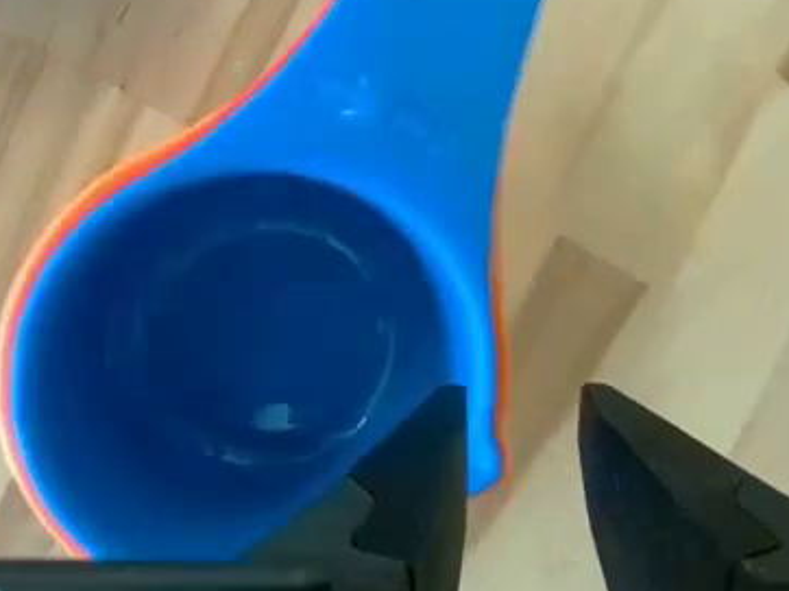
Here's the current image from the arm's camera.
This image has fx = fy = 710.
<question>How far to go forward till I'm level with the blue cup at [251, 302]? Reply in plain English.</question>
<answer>The blue cup at [251, 302] is 4.7 cm ahead.</answer>
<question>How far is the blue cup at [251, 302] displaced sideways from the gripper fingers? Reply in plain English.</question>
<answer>Approximately 5.7 cm left.</answer>
